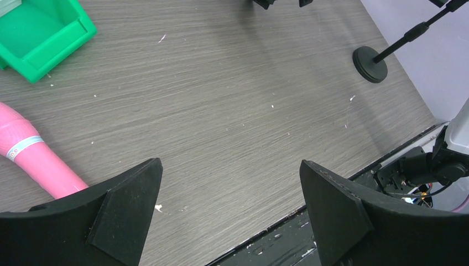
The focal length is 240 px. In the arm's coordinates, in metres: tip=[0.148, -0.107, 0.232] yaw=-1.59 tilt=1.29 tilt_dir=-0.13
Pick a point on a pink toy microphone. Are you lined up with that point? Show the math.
Pink toy microphone: at (25, 149)
Going straight down, the gripper lands at: (175, 203)
Error right in the image: about -0.177 m
Error up in the image: about 0.047 m
Image right, in the arm's axes = (cos(yaw), sin(yaw)) = (cos(-1.59), sin(-1.59)) = (-0.019, -1.000)
Image up, in the arm's axes = (-sin(yaw), cos(yaw)) = (1.000, -0.019)
Move = error right * image right + error up * image up = -0.177 * (-0.019, -1.000) + 0.047 * (1.000, -0.019) = (0.050, 0.176) m
New position = tip + move = (0.148, -0.107) + (0.050, 0.176) = (0.198, 0.069) m
Length of the move = sqrt(0.050^2 + 0.176^2) = 0.183 m
Lined up (within 0.02 m)? 0.183 >= 0.02, so no
